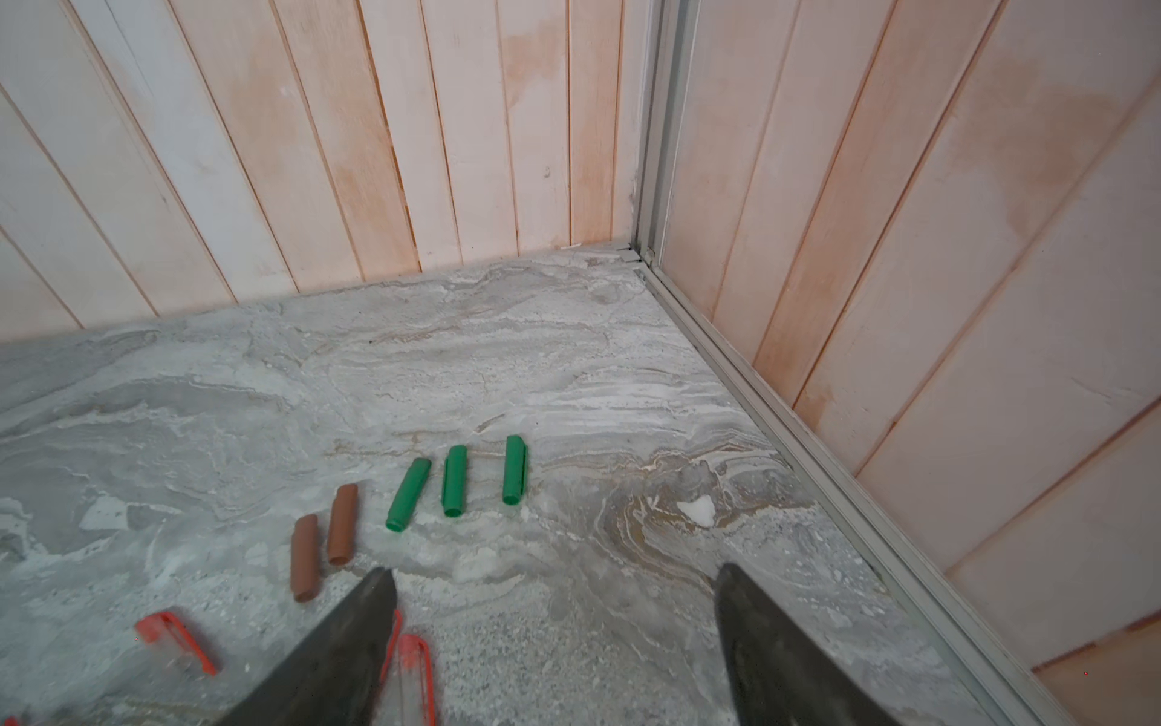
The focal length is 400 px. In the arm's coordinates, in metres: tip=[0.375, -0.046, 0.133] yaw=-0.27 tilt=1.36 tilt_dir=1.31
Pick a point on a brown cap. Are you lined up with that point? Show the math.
Brown cap: pixel (344, 510)
Spot straight below the gripper: (562, 725)
Gap right in the picture ≈ -0.124 m
Gap up in the picture ≈ 0.090 m
Picture right, in the arm's axes = (cos(yaw), sin(yaw)) = (cos(-0.27), sin(-0.27)) = (0.964, -0.267)
Picture up, in the arm's axes = (-sin(yaw), cos(yaw)) = (0.267, 0.964)
Move = gap right × picture right + gap up × picture up = -0.124 × (0.964, -0.267) + 0.090 × (0.267, 0.964) = (-0.096, 0.120) m
Target = tip + move = (0.375, -0.046) + (-0.096, 0.120) = (0.279, 0.074) m
Distance to move = √((-0.096)² + 0.120²) = 0.154 m
Lined up (within 0.02 m)? 0.154 ≥ 0.02, so no
